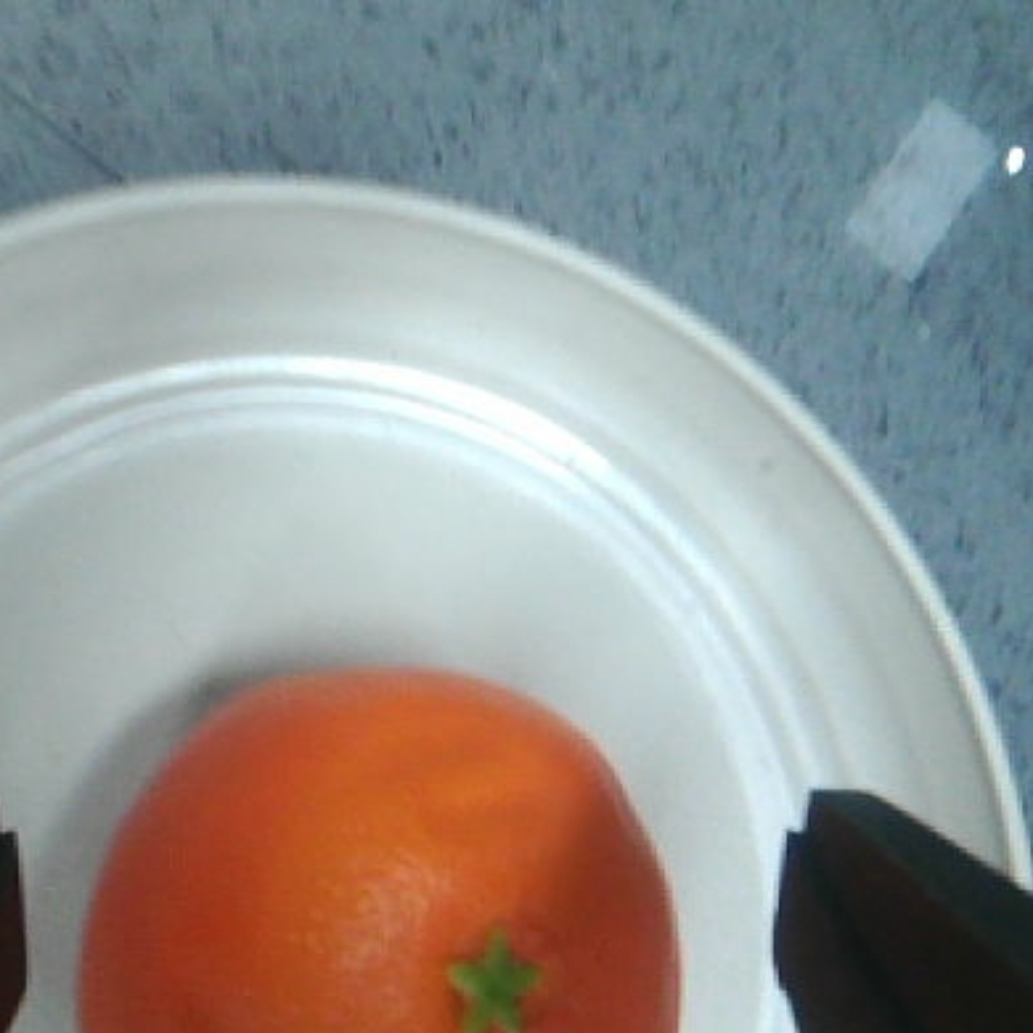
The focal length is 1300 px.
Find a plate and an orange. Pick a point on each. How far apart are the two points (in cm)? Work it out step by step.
Plate: pixel (149, 448), depth ~ 19.4 cm
Orange: pixel (380, 994), depth ~ 13.1 cm
Difference in the image plane ~ 7.1 cm
Depth difference = 19.4 - 13.1 = 6.3 cm
Straight-line distance = sqrt(difference in the image plane**2 + depth difference**2) = sqrt(7.1**2 + 6.3**2) = 9.5 cm
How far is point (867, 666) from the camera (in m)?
0.20
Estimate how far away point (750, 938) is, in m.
0.20
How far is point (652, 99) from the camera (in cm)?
23.6
